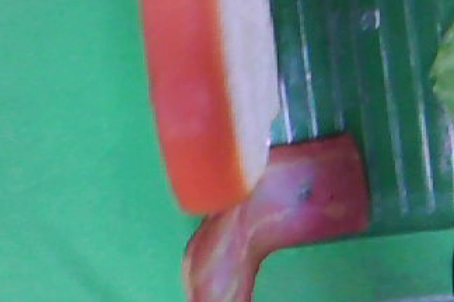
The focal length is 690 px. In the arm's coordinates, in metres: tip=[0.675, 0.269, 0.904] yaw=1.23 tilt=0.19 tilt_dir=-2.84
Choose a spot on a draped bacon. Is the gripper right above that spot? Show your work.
Draped bacon: at (283, 206)
Going straight down, the gripper lands at: (227, 44)
Gap right in the image ≈ 0.026 m
Gap up in the image ≈ -0.067 m
Image right, in the arm's axes = (cos(yaw), sin(yaw)) = (cos(1.23), sin(1.23)) = (0.334, 0.942)
Image up, in the arm's axes = (-sin(yaw), cos(yaw)) = (-0.942, 0.334)
Move = gap right * image right + gap up * image up = 0.026 * (0.334, 0.942) + (-0.067) * (-0.942, 0.334) = (0.072, 0.002) m
New position = tip + move = (0.675, 0.269) + (0.072, 0.002) = (0.747, 0.271) m
Distance to move = sqrt(0.072^2 + 0.002^2) = 0.072 m
Lined up (within 0.02 m)? 0.072 >= 0.02, so no
